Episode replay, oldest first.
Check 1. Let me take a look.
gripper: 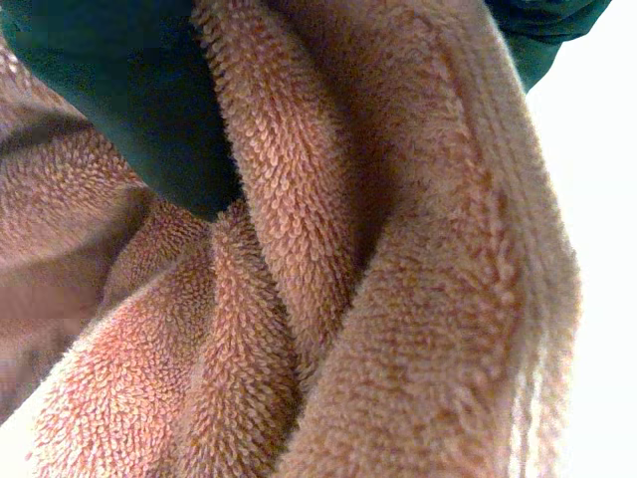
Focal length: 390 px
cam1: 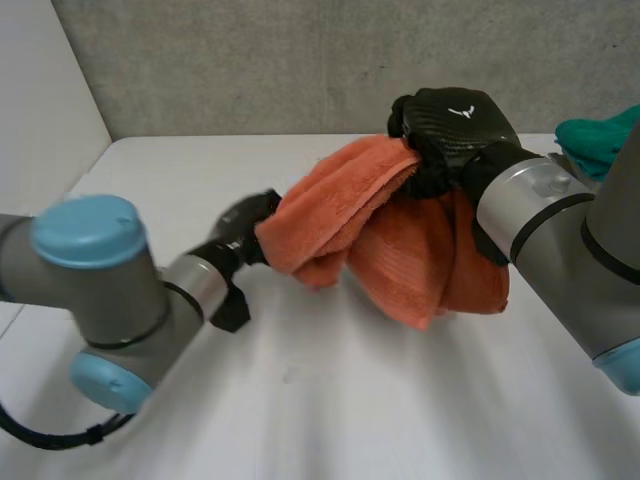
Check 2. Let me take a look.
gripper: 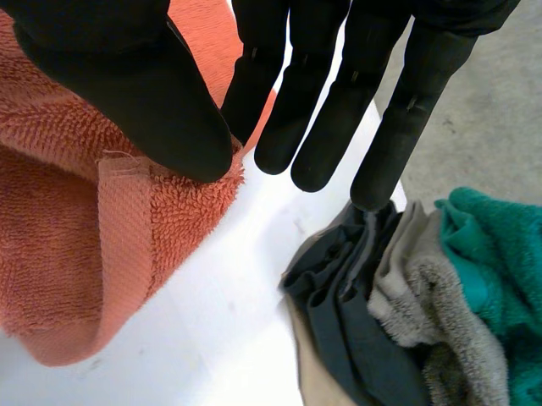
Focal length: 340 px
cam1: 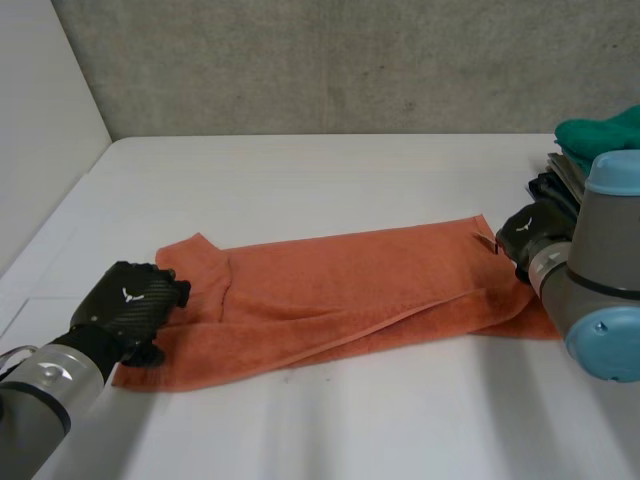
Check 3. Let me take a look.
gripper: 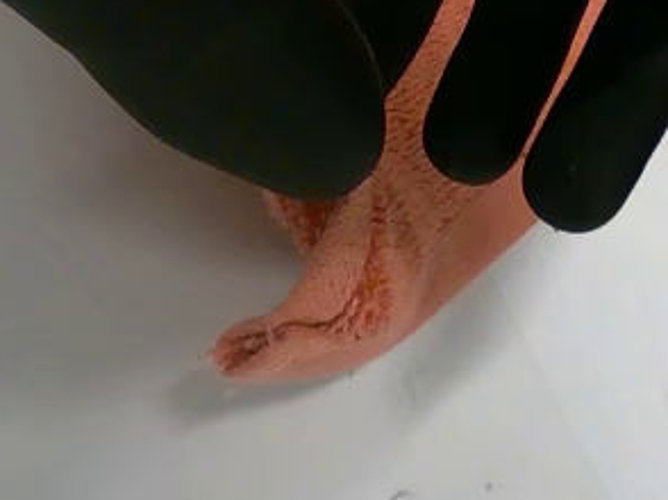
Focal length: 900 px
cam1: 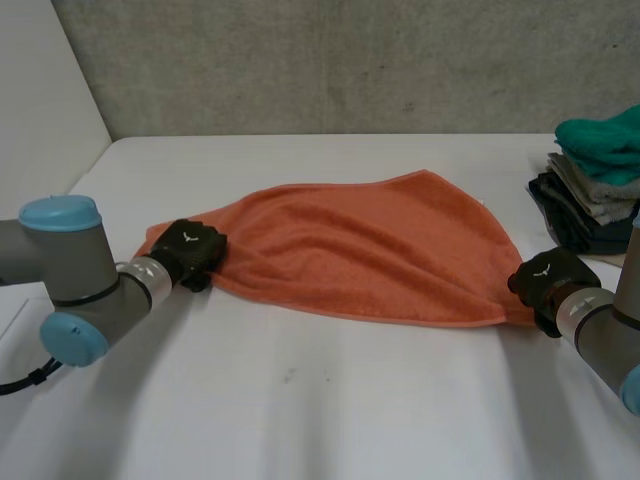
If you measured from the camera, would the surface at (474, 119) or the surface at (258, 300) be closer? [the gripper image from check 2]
the surface at (258, 300)
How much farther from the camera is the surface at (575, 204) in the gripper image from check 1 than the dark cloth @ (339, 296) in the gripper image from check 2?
0.312m
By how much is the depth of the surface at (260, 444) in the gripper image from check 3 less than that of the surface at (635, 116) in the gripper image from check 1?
0.366m
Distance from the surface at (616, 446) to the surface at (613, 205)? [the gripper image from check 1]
0.337m
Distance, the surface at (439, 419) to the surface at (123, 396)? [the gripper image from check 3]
0.067m
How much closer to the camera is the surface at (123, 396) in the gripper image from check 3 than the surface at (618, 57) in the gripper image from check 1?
0.384m
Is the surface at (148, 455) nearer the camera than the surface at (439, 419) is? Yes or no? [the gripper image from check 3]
yes
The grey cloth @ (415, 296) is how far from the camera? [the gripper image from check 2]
0.254m
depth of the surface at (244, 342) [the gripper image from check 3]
0.158m
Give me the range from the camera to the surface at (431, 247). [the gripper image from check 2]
0.273m
